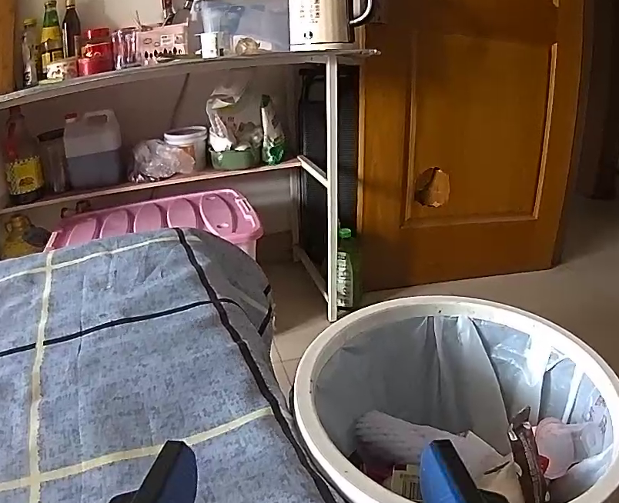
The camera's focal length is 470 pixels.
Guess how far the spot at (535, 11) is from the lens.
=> approximately 1.205 m
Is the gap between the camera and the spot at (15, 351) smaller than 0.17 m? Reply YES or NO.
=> NO
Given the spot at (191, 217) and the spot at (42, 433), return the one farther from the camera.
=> the spot at (191, 217)
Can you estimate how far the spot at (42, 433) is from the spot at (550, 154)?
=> approximately 1.574 m
